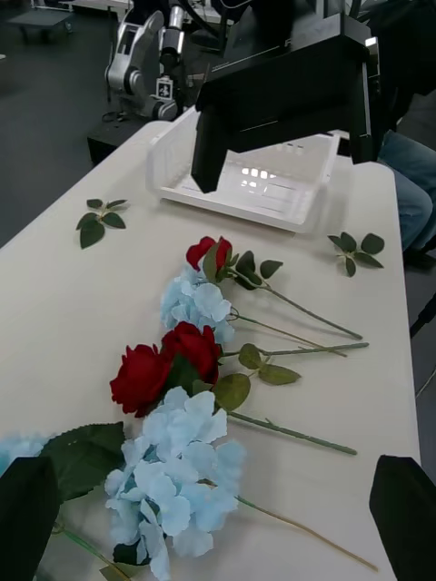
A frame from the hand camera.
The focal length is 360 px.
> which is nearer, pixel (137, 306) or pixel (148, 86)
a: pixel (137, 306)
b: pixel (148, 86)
a: pixel (137, 306)
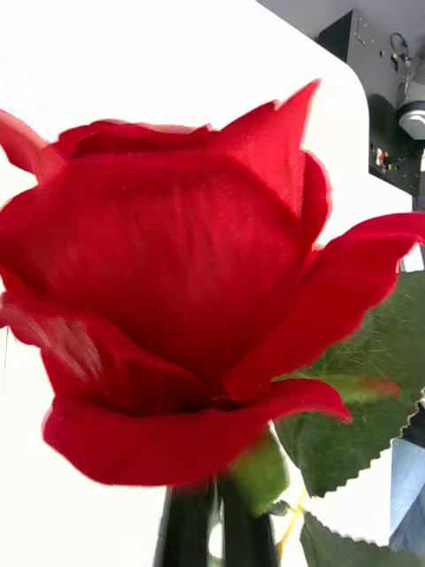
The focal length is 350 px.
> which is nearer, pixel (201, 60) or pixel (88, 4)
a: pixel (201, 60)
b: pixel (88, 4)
b: pixel (88, 4)
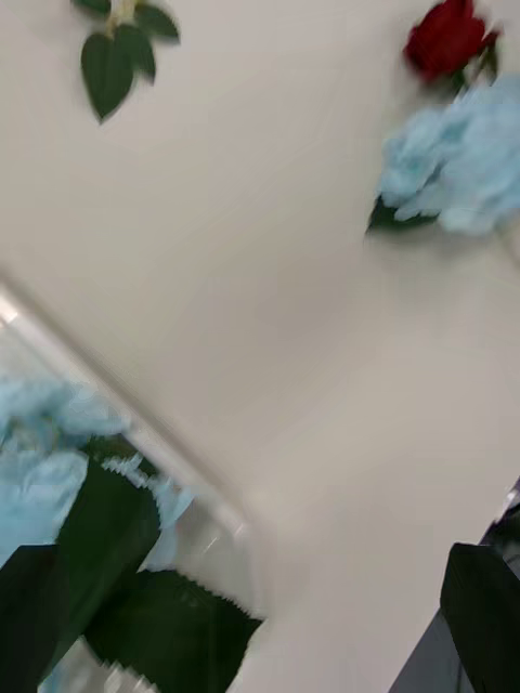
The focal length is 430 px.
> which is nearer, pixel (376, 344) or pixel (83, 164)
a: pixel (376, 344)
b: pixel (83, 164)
b: pixel (83, 164)
